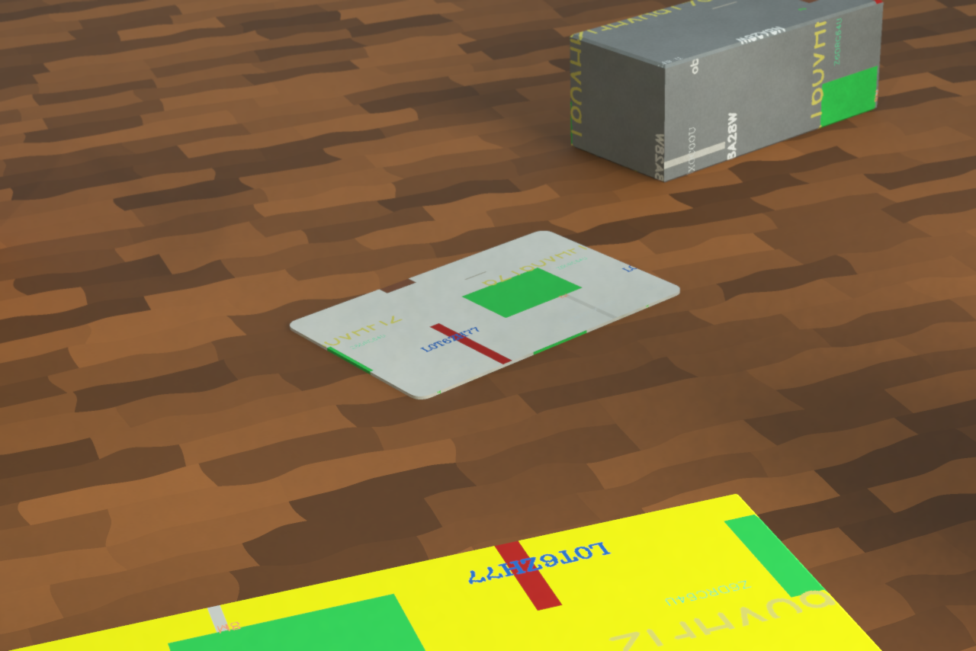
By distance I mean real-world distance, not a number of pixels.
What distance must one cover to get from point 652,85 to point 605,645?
1.036 feet

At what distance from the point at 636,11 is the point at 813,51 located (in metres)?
0.141

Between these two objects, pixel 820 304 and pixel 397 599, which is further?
pixel 820 304

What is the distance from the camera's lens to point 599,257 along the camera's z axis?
0.511m

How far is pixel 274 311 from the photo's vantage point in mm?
490

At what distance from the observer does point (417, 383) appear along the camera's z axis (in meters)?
0.450

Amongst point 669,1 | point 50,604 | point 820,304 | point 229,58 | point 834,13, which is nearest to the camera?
point 50,604

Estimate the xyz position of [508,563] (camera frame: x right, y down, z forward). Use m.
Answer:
(0.003, 0.034, 0.273)

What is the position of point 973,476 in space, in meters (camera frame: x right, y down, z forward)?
(0.102, 0.032, 0.407)

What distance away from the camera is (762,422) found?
430 millimetres

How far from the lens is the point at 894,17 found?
694mm

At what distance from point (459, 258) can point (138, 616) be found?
0.571 ft

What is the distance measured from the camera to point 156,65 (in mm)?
670

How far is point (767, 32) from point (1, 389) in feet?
0.811

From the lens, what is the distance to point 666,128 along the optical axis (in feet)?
1.809

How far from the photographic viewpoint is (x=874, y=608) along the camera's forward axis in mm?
364

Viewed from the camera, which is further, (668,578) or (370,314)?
(370,314)
